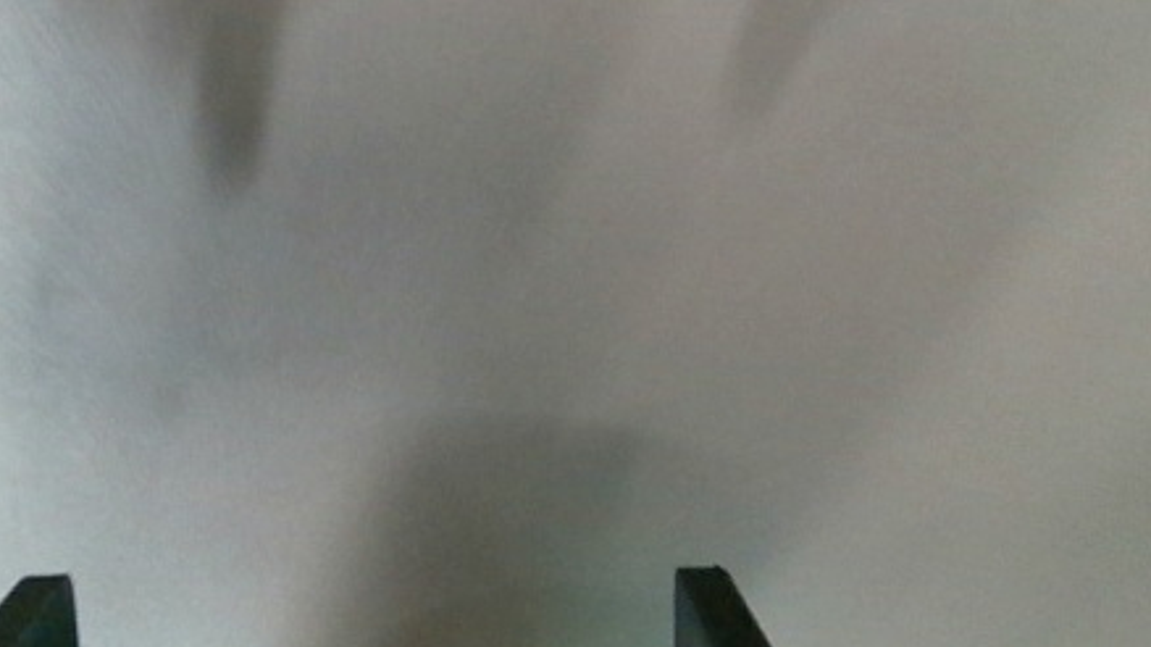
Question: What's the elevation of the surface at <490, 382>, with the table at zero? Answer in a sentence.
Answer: It's 0 millimeters up.

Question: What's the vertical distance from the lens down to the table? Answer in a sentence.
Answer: The camera is at 161 millimeters.

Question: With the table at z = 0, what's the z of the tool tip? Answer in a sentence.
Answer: The tips are 58 millimeters up.

